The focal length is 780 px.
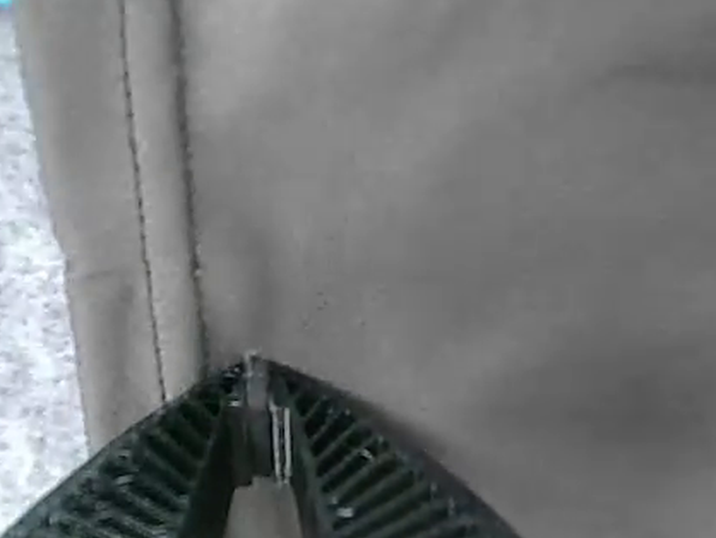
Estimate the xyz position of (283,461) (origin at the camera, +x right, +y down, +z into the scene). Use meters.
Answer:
(-0.010, 0.027, 0.108)

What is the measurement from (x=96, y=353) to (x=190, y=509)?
0.031 metres

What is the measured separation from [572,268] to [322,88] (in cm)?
4.2

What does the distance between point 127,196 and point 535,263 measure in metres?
0.057

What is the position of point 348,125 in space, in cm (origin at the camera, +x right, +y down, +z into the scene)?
(-0.1, -1.9, 10.4)

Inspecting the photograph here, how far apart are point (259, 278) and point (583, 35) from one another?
5.3 cm

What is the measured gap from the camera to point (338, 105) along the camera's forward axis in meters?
0.103

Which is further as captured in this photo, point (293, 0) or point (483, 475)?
point (483, 475)

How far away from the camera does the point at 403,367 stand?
114 mm

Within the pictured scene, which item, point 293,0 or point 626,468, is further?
point 626,468

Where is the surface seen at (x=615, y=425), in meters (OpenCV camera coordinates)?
(0.037, 0.023, 0.117)

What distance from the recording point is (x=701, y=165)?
0.351 ft

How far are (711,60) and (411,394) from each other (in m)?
0.059

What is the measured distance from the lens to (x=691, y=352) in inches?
4.51

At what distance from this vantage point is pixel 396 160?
10.5cm

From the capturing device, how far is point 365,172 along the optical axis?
106 mm

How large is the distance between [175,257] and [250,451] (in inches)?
1.16

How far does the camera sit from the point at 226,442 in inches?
4.19

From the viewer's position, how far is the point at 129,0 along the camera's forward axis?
0.095 metres

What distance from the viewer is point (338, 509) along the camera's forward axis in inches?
3.54
